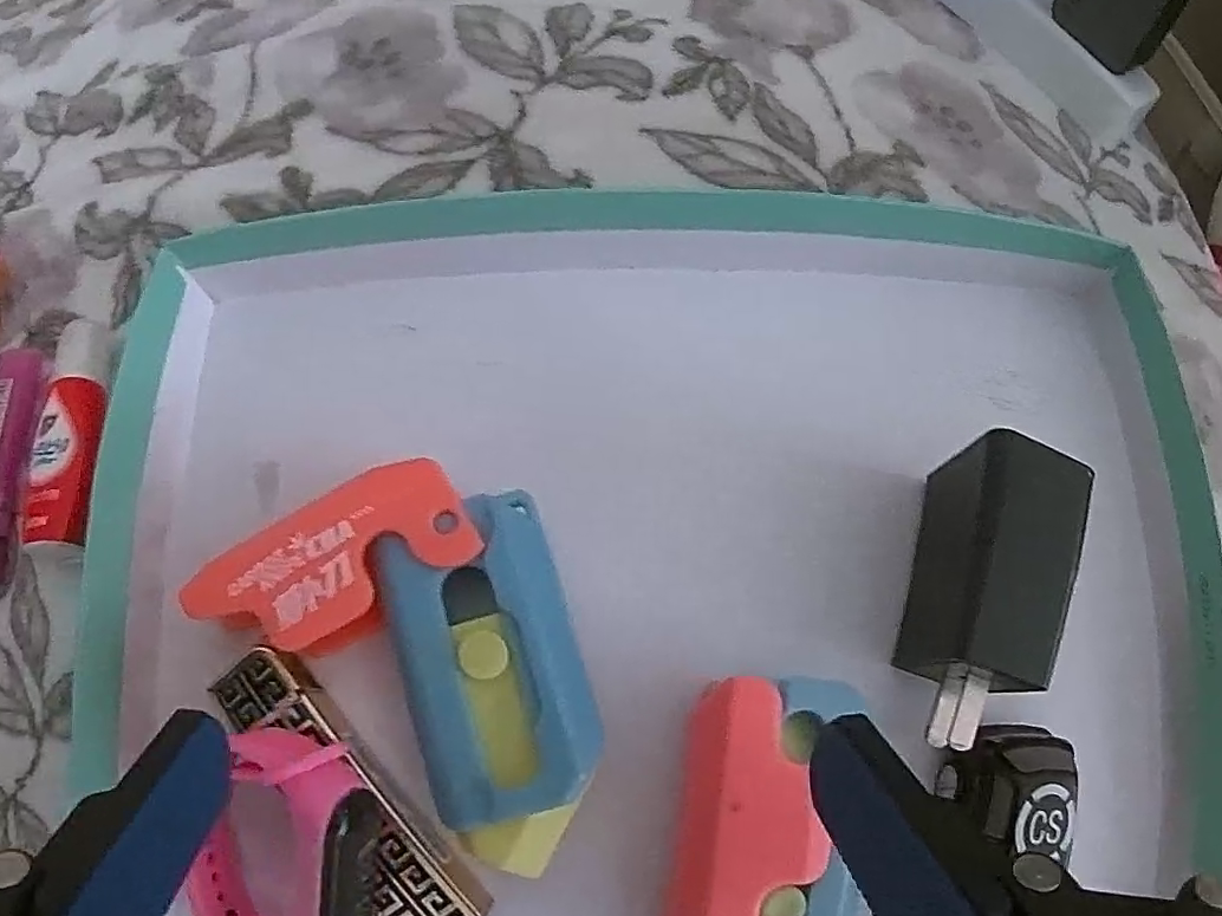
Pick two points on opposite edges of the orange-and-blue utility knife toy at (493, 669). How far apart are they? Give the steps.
Actual size: about 8.5 cm
Opposite edges: (301, 508), (598, 757)
Size in the image = sqrt((598 - 301)^2 + (757 - 508)^2) = 388 px
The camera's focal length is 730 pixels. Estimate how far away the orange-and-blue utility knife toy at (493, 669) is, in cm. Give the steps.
Distance = focal length * actual size / size in the image = 730 * 8.5 / 388 = 16.0 cm
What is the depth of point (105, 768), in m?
0.149
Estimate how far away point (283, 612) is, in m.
0.153
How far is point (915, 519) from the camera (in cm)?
16.7
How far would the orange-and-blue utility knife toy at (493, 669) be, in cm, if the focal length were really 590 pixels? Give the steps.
Distance = focal length * actual size / size in the image = 590 * 8.5 / 388 = 12.9 cm
